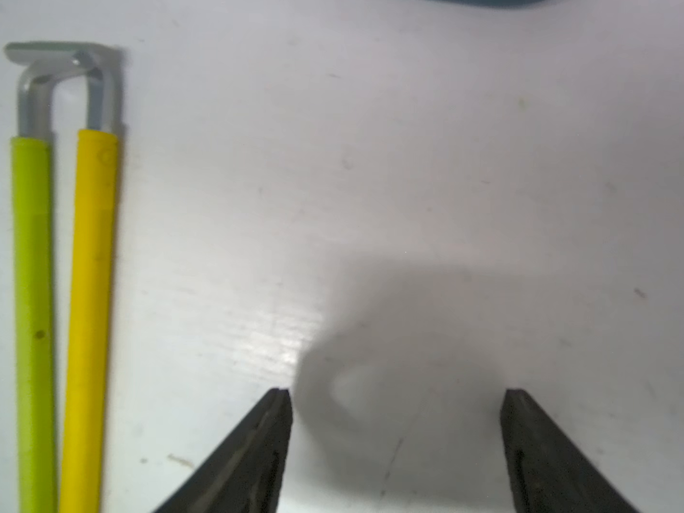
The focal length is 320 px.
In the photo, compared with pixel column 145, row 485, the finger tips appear higher.
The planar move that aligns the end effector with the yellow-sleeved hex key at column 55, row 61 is 11 centimetres left and 8 centimetres up.
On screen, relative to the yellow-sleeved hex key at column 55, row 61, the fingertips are lower.
